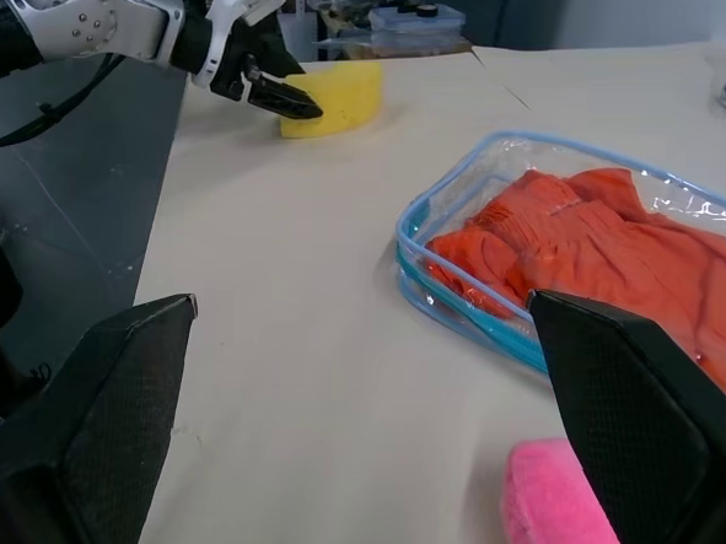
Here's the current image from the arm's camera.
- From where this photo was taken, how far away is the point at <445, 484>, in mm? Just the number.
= 217
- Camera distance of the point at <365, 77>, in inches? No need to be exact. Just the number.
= 19
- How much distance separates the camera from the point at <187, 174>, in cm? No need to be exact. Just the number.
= 41
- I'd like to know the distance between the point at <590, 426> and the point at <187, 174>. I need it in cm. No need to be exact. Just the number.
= 40
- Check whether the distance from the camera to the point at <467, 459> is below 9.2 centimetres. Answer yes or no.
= no
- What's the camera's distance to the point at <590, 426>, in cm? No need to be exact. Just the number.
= 8
